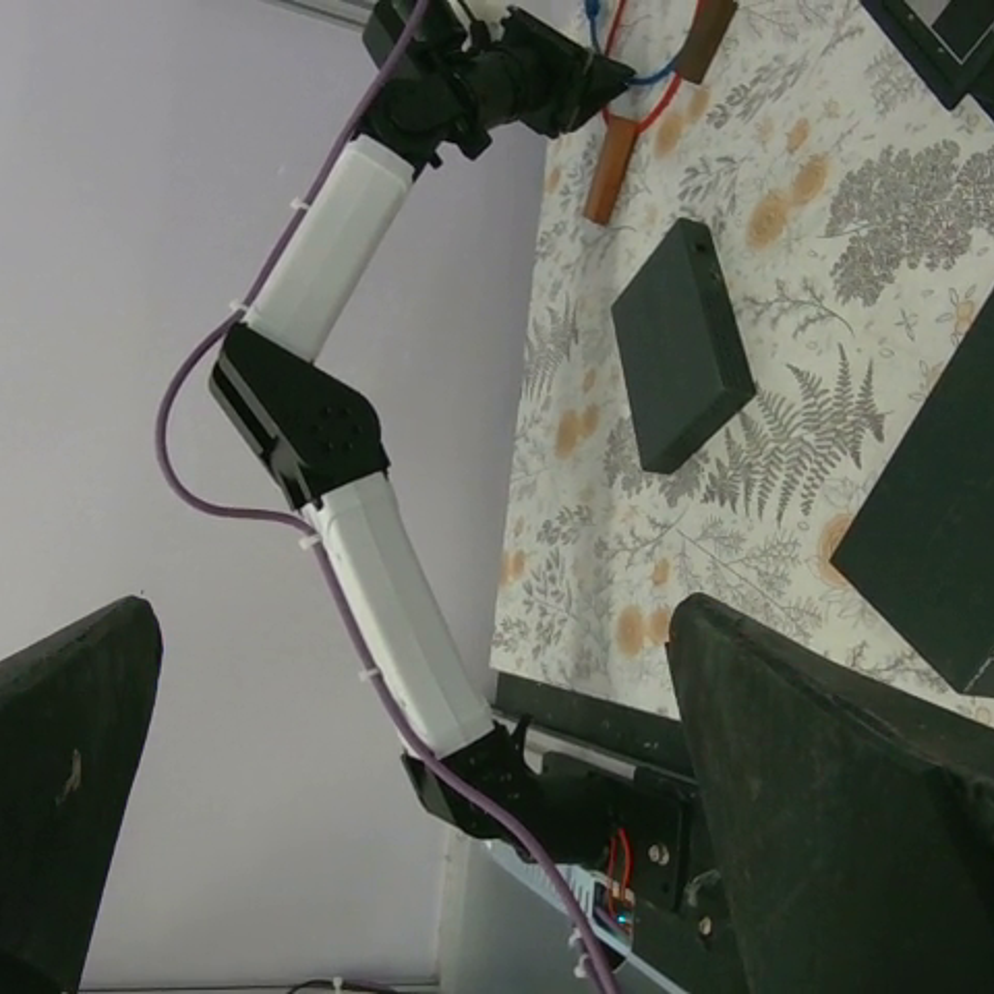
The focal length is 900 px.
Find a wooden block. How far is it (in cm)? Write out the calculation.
Location: (620, 133)
Endpoints: (596, 221), (626, 118)
Apparent span = √((626 − 596)² + (221 − 118)²) = 107 px
Physical span ≈ 8.9 cm
Depth = focal length × physical span / apparent span = 900 × 8.9 / 107 = 74.9 cm
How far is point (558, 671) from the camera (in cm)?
77.3
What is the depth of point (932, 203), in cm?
46.0
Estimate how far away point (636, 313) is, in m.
0.68
